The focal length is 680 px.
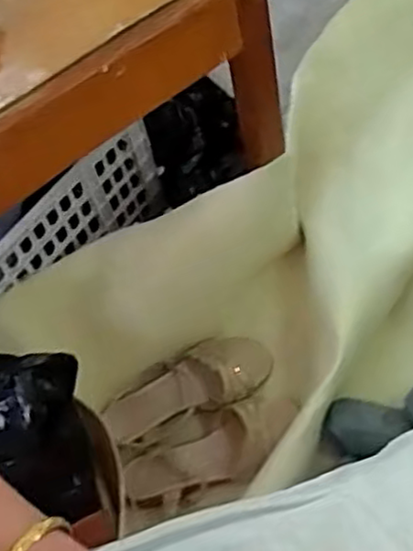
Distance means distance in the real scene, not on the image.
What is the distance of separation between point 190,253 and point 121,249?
0.096 meters

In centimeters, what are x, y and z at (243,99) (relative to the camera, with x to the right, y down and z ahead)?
(4.5, -22.1, 83.6)

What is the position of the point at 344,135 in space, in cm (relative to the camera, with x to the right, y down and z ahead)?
(24.9, -25.3, 119.7)

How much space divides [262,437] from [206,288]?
21.3cm

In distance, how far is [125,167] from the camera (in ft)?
3.453

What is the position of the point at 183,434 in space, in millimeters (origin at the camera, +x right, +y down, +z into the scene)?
(-27, 206, 995)

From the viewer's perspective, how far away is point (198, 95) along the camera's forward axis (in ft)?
3.897

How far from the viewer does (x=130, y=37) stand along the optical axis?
614mm

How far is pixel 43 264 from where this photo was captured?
1.004 meters

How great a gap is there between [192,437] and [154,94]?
0.504m

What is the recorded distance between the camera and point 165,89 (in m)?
0.689

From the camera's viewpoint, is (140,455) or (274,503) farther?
(140,455)

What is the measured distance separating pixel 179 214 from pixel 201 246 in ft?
0.183

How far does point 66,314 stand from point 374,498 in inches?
23.14

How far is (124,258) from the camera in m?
0.992

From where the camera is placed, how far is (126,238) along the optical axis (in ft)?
3.253

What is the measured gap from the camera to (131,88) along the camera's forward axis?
0.644 m

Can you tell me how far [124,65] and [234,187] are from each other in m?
0.362

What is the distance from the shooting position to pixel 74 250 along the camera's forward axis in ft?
3.425
